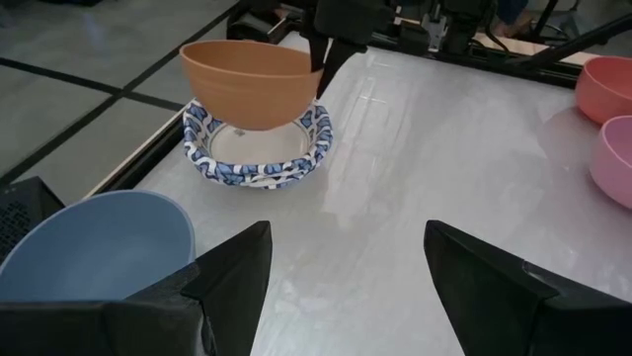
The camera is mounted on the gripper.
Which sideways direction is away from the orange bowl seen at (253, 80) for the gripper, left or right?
Right.
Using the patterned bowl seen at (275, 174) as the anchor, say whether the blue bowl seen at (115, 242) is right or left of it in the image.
Left.
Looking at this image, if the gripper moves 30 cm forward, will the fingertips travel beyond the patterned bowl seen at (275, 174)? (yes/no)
Yes.
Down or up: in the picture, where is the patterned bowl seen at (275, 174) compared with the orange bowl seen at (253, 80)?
Down.
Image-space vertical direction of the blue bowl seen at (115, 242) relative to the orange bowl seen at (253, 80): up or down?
Down.
